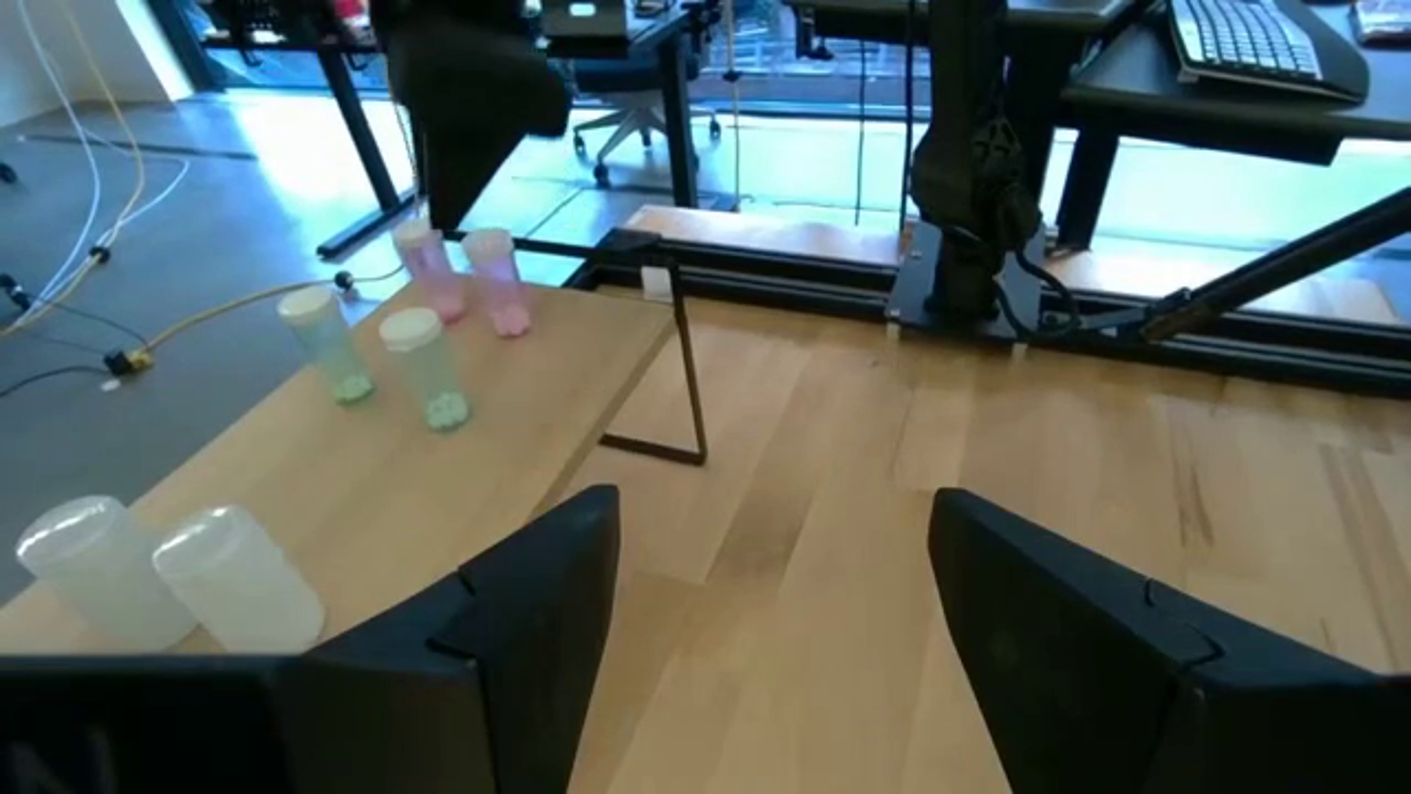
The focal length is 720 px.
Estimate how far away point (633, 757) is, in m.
0.381
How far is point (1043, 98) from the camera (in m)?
0.931
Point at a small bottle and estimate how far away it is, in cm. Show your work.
Position in the image: (311, 312)
Edges: (300, 291), (354, 400)
Size in pixels = sqrt((354 - 300)**2 + (400 - 291)**2) = 122 px
Physical size ~ 6.4 cm
Distance from the camera = focal length * physical size / size in pixels = 720 * 6.4 / 122 = 37.8 cm
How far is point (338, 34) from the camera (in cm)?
215.0
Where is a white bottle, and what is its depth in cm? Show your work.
Position in the image: (84, 548)
Edges: (47, 511), (181, 636)
Size in pixels = sqrt((181 - 47)**2 + (636 - 511)**2) = 183 px
Physical size ~ 6.9 cm
Distance from the camera = focal length * physical size / size in pixels = 720 * 6.9 / 183 = 27.1 cm
